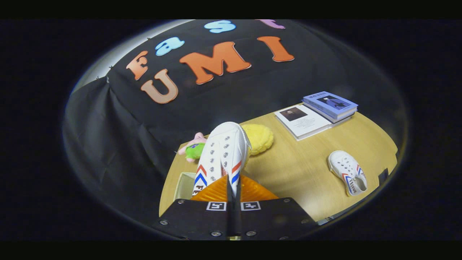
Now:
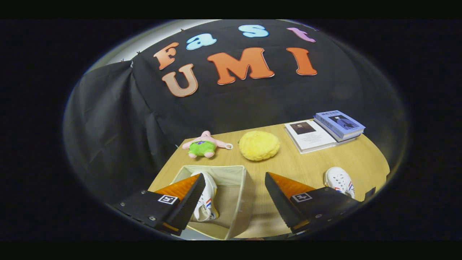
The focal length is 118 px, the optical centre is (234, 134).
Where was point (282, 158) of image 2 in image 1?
[279, 149]
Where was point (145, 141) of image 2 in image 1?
[141, 154]
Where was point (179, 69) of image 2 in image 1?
[155, 76]
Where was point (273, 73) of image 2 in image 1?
[249, 64]
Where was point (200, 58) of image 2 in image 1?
[172, 62]
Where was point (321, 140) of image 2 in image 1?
[315, 124]
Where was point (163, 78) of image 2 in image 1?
[142, 88]
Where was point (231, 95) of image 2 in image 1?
[213, 92]
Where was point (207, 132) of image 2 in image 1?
[199, 133]
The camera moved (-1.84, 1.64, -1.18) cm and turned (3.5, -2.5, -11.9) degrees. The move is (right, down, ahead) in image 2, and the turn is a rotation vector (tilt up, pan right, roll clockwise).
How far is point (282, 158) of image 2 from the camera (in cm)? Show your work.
Same point in image 1: (279, 149)
Lens distortion: too large to triangulate
Estimated depth ≈ 43.8 cm
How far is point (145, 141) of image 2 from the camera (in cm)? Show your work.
Same point in image 1: (141, 154)
Lens distortion: too large to triangulate
Estimated depth ≈ 84.0 cm
